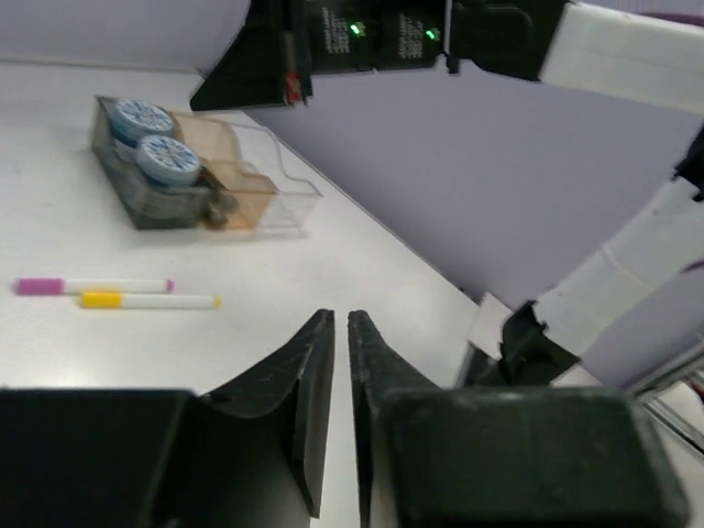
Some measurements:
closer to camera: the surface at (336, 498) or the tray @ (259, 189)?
the surface at (336, 498)
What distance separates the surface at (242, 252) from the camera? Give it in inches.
20.8 inches
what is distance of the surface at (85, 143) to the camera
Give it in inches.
20.1 inches
